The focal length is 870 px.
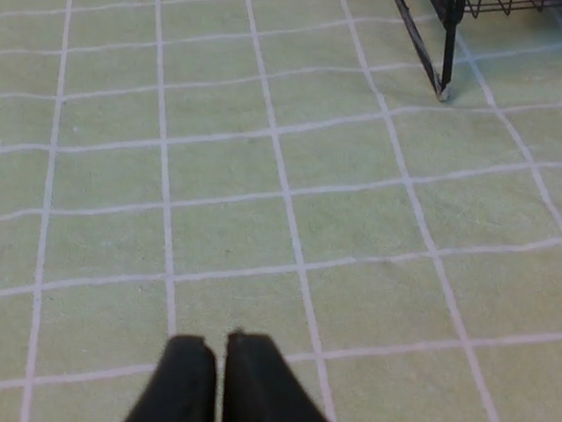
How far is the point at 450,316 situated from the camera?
304 mm

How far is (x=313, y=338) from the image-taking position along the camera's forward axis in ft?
0.970

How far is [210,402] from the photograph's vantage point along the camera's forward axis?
0.312ft

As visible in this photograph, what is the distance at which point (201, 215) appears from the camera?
338 millimetres

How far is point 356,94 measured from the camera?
395 millimetres

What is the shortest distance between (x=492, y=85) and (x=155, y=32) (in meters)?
0.166

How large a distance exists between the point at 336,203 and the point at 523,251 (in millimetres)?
70

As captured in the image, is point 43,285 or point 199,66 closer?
point 43,285

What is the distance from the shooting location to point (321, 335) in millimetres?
297

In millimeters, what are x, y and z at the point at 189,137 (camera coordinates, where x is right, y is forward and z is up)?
(-40, 374, 32)

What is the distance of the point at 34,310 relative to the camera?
30.2cm

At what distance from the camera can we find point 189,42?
42.8 centimetres

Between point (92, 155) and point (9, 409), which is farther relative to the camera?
point (92, 155)

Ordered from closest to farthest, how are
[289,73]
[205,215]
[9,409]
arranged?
[9,409], [205,215], [289,73]

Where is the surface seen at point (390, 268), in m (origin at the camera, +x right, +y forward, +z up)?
(0.039, 0.319, -0.021)

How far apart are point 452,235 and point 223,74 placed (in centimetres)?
13.9

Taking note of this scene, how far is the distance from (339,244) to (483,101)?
0.111m

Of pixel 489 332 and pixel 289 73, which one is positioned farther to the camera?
pixel 289 73

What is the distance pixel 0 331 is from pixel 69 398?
0.040m

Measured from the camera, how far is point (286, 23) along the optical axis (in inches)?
17.34

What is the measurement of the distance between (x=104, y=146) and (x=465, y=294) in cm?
16.2

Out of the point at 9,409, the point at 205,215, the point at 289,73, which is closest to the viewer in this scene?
the point at 9,409

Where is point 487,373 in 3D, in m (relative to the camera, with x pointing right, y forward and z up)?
(0.065, 0.287, -0.052)
